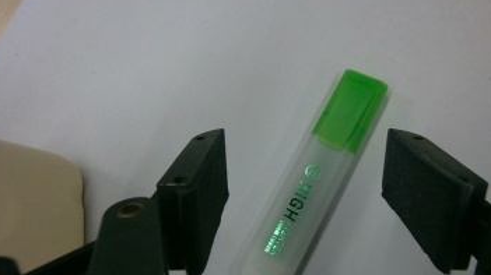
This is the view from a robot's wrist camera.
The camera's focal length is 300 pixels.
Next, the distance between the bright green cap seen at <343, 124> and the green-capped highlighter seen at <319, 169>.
approx. 0.025 metres
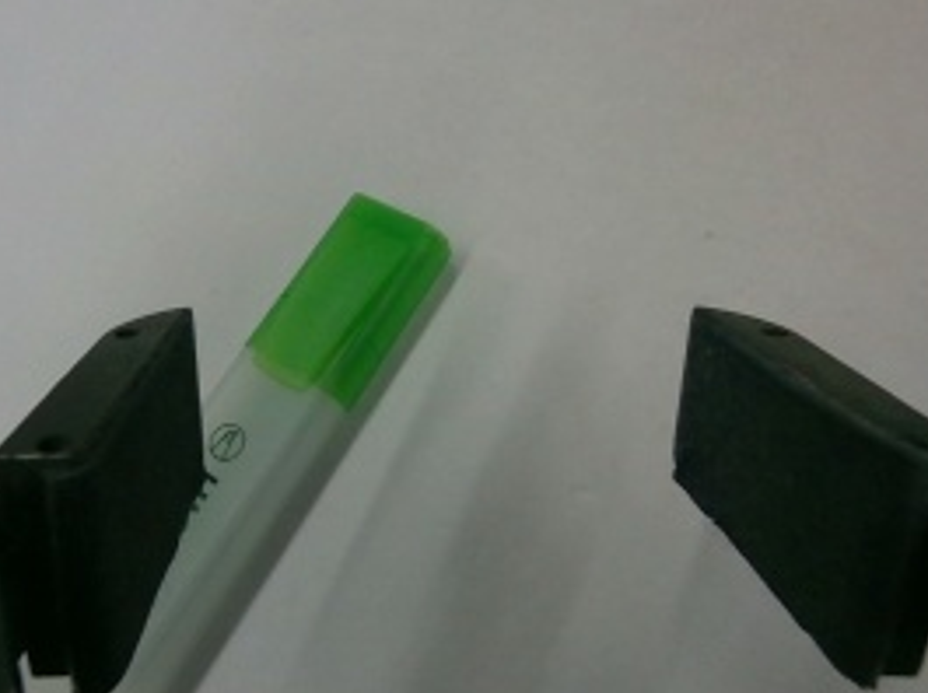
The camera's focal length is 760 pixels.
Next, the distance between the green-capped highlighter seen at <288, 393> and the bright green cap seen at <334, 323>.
approx. 0.016 metres
